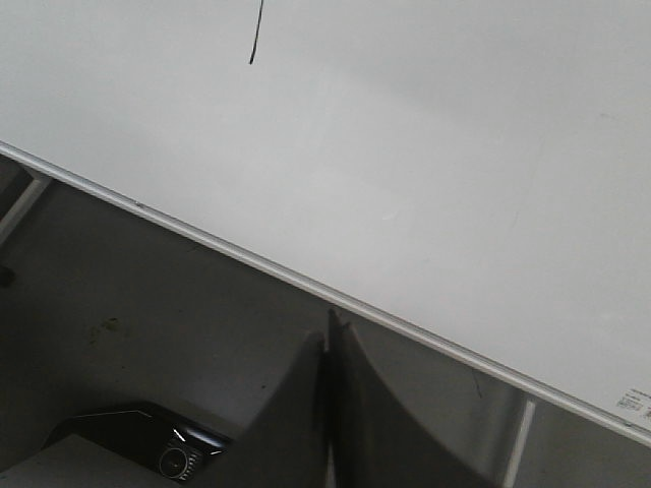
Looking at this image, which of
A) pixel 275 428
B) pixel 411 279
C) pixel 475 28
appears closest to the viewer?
pixel 275 428

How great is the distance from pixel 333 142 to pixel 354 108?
37 millimetres

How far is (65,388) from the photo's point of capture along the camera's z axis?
1133 mm

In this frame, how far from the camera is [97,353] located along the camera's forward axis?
1169 millimetres

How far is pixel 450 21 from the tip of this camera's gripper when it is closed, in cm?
30.0

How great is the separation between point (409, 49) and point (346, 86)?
5.7cm

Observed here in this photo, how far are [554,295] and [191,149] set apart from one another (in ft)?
1.150

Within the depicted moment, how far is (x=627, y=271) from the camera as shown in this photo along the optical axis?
389 millimetres

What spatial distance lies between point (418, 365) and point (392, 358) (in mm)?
63

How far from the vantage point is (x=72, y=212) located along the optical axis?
51.40 inches

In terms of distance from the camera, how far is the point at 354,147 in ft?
1.381

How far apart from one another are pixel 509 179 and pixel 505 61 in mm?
89

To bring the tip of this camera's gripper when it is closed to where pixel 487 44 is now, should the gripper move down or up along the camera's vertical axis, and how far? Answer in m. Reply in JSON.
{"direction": "up", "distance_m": 0.160}

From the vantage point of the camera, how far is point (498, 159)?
1.249ft

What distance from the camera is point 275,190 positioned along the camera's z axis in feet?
1.545

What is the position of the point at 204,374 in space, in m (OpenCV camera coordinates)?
(-0.269, 0.327, 1.155)

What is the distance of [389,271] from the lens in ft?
1.546

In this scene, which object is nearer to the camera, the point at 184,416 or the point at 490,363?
the point at 490,363

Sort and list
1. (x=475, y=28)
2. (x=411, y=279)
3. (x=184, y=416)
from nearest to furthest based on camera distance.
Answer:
(x=475, y=28)
(x=411, y=279)
(x=184, y=416)

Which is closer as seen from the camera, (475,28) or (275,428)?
(275,428)

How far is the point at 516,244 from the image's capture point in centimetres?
41.1

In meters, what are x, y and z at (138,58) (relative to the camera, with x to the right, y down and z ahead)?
(-0.164, -0.155, 0.450)

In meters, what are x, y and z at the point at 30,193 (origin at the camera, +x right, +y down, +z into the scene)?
(-0.733, -0.097, 1.268)

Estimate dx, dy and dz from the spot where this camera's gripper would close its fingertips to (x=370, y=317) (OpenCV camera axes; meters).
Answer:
(0.045, 0.053, 0.379)

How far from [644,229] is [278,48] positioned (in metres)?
0.307

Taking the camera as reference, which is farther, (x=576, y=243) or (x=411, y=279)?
(x=411, y=279)

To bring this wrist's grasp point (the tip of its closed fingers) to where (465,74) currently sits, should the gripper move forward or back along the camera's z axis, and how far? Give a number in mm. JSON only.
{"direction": "forward", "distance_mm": 242}
